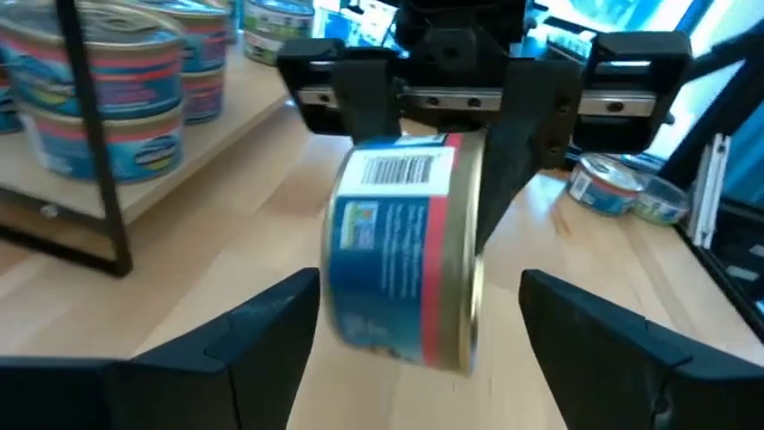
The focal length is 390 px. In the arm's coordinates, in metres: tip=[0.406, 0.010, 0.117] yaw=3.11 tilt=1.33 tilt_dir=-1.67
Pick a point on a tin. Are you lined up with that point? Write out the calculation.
Tin: pixel (605, 185)
Going straight down, the gripper lands at: (421, 286)
Gap right in the image ≈ 0.283 m
Gap up in the image ≈ 0.322 m
Image right, in the arm's axes = (cos(yaw), sin(yaw)) = (cos(3.11), sin(3.11)) = (-1.000, 0.032)
Image up, in the arm's axes = (-sin(yaw), cos(yaw)) = (-0.032, -1.000)
Move = gap right * image right + gap up * image up = 0.283 * (-1.000, 0.032) + 0.322 * (-0.032, -1.000) = (-0.293, -0.313) m
New position = tip + move = (0.406, 0.010) + (-0.293, -0.313) = (0.113, -0.303) m
Distance to move = sqrt((-0.293)^2 + (-0.313)^2) = 0.429 m
Lined up (within 0.02 m)? 0.429 >= 0.02, so no
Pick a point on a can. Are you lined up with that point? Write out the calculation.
Can: pixel (401, 274)
Going straight down, the gripper lands at: (421, 286)
Gap right in the image ≈ -0.008 m
Gap up in the image ≈ -0.004 m
Image right, in the arm's axes = (cos(yaw), sin(yaw)) = (cos(3.11), sin(3.11)) = (-1.000, 0.032)
Image up, in the arm's axes = (-sin(yaw), cos(yaw)) = (-0.032, -1.000)
Move = gap right * image right + gap up * image up = -0.008 * (-1.000, 0.032) + (-0.004) * (-0.032, -1.000) = (0.008, 0.004) m
New position = tip + move = (0.406, 0.010) + (0.008, 0.004) = (0.414, 0.014) m
Distance to move = sqrt(0.008^2 + 0.004^2) = 0.009 m
Lined up (within 0.02 m)? 0.009 < 0.02, so yes
